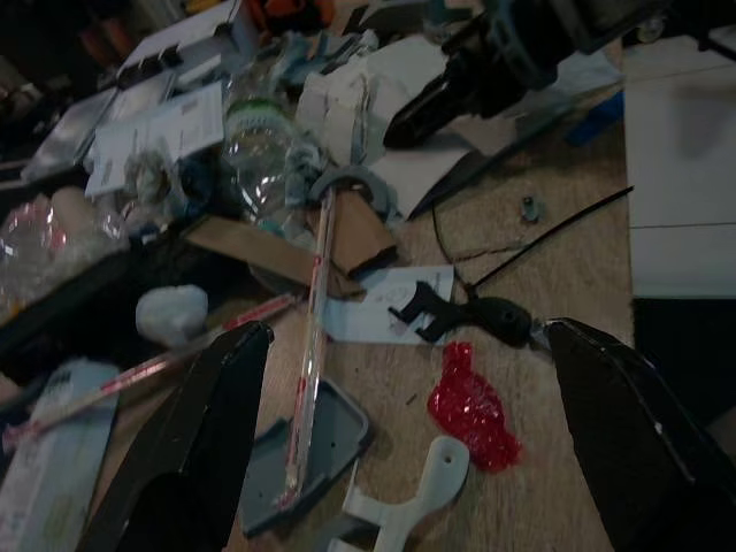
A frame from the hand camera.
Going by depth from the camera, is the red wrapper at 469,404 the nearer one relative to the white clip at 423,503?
no
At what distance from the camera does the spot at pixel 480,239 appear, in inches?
11.5 inches
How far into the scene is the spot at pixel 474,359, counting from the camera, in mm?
245 millimetres
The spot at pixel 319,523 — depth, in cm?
21.9 centimetres
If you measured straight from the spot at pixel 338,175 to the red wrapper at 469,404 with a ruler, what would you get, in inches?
7.7 inches
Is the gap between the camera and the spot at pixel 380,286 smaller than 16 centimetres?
no
